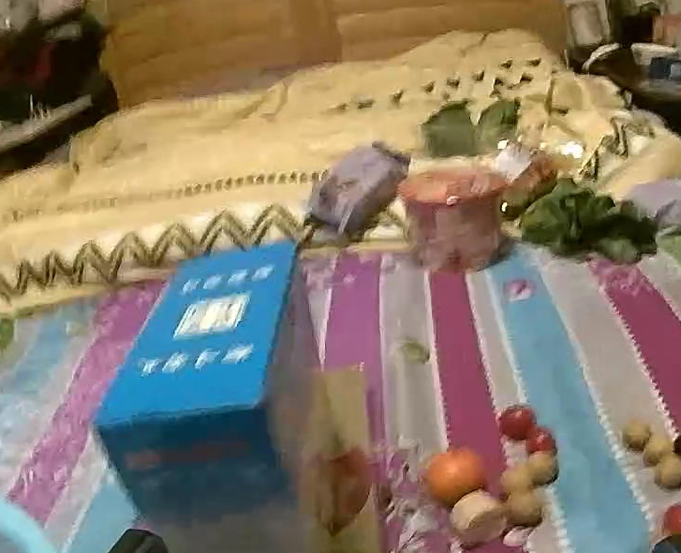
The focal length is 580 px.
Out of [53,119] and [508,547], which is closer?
[508,547]

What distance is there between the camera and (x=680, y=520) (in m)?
0.303

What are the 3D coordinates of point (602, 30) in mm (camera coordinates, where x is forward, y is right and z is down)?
(1563, 778, -807)

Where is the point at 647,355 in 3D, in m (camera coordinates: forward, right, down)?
(0.481, 0.286, 0.067)

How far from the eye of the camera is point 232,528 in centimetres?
25.8

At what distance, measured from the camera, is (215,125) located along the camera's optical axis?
1.282m

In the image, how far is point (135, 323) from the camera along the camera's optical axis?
723mm

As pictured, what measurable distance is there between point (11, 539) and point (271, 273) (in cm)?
24.0

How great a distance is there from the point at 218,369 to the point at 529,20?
1682mm

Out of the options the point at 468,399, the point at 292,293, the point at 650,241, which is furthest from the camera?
the point at 650,241

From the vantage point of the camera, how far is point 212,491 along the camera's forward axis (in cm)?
24.8

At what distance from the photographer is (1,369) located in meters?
0.686

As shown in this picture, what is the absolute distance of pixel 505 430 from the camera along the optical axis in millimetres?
438

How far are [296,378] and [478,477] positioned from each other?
0.542 feet

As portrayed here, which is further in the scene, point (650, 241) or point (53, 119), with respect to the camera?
point (53, 119)

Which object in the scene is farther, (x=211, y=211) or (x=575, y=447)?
(x=211, y=211)

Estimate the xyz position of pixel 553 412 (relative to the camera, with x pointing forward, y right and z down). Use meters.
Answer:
(0.450, 0.177, 0.111)

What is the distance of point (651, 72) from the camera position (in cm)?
118.2

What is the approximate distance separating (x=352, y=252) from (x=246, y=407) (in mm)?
561

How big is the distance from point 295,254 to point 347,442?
0.155m

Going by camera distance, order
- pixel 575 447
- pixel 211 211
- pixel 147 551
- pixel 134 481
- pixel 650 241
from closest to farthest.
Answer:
pixel 147 551 → pixel 134 481 → pixel 575 447 → pixel 650 241 → pixel 211 211

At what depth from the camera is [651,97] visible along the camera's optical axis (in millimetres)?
1066

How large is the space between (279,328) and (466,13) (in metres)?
1.600
